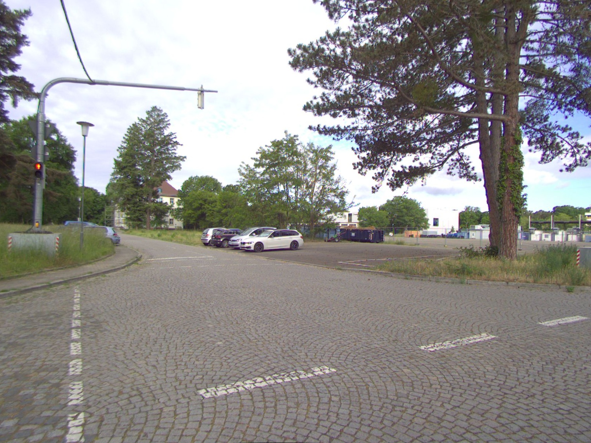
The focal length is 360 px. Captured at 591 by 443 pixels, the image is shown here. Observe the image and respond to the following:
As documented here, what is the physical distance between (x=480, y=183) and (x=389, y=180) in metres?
5.92

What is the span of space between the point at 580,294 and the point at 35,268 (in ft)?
48.5

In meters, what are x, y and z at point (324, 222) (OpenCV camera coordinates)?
(2.96, 0.06, 38.40)

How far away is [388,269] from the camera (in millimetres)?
13057

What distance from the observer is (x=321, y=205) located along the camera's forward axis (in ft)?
135

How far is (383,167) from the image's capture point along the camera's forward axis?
69.9 feet

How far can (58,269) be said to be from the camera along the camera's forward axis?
35.9 feet

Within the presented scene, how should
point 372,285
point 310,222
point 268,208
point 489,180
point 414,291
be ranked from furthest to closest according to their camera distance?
point 310,222
point 268,208
point 489,180
point 372,285
point 414,291

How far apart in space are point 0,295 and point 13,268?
269cm

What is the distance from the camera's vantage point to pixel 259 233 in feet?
80.1

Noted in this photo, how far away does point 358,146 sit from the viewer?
19415 mm

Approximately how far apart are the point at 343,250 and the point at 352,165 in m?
4.85

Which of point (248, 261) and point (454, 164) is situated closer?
point (248, 261)

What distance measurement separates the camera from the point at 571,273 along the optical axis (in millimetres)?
11199

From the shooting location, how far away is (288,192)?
40.4m

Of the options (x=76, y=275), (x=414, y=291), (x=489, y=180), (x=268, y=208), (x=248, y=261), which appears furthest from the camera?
(x=268, y=208)

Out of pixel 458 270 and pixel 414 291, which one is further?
pixel 458 270

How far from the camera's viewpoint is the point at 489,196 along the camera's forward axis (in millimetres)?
16882

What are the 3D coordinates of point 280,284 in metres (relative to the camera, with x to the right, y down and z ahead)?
(-0.39, 1.59, 9.57)

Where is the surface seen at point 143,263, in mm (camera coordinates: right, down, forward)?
(-6021, 1604, 14120)

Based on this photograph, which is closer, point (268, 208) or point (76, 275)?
point (76, 275)

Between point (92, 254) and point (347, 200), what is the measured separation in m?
26.9

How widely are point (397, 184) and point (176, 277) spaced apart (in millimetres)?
16143
